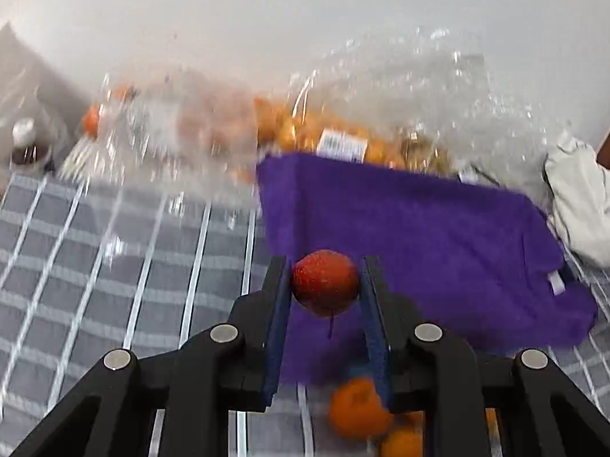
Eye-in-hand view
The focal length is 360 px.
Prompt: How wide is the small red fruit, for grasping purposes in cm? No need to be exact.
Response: 2

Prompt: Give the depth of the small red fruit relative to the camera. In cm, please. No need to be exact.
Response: 11

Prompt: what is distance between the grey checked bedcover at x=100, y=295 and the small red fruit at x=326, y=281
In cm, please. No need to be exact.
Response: 21

